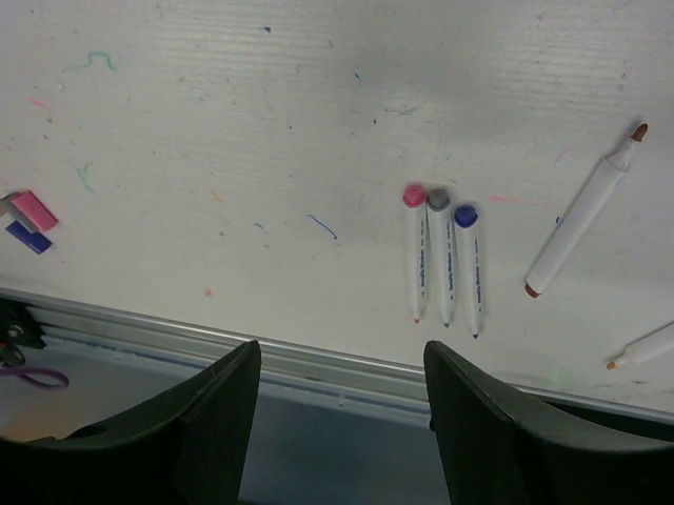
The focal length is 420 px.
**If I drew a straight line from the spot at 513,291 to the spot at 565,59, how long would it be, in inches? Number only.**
5.7

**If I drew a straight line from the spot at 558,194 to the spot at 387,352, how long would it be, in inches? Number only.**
7.4

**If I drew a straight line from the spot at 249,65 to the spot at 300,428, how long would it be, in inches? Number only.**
15.2

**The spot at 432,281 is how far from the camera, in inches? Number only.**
10.8

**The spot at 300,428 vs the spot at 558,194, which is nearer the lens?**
spot at 558,194

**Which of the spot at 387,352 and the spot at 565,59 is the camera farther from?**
spot at 387,352

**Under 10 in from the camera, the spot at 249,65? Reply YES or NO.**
YES

